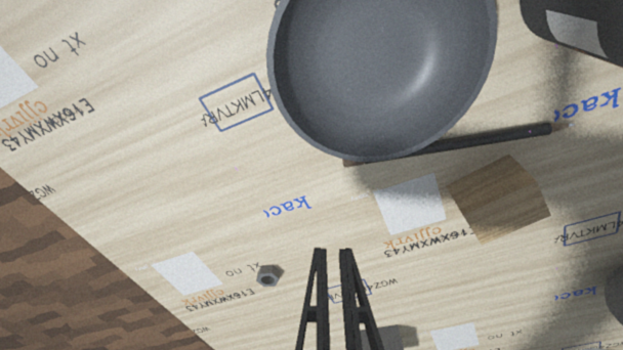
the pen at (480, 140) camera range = 17.9 centimetres
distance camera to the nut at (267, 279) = 25.3 centimetres
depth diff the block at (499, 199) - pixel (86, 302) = -120.3 centimetres
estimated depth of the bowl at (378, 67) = 15.9 centimetres
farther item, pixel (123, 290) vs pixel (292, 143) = pixel (123, 290)
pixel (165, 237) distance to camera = 23.2 centimetres
